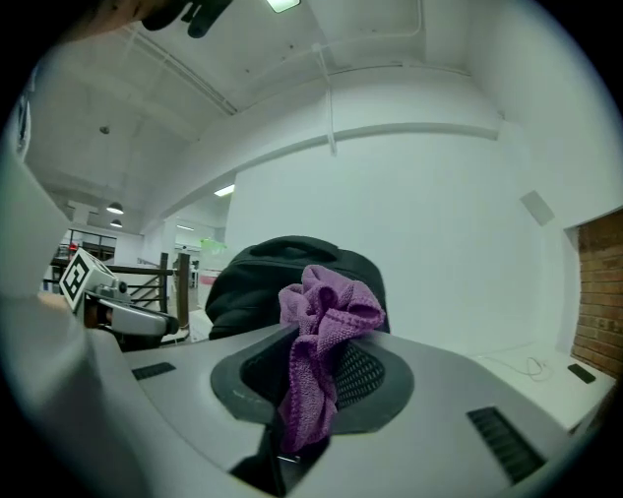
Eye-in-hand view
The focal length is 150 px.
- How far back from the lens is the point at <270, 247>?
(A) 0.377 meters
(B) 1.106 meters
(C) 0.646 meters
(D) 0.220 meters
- D
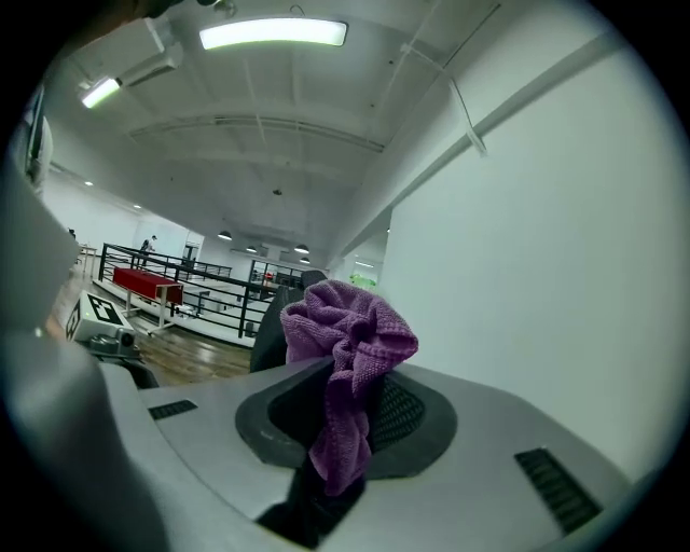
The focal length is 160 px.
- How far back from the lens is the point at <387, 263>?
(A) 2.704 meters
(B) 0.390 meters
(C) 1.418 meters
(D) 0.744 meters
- C
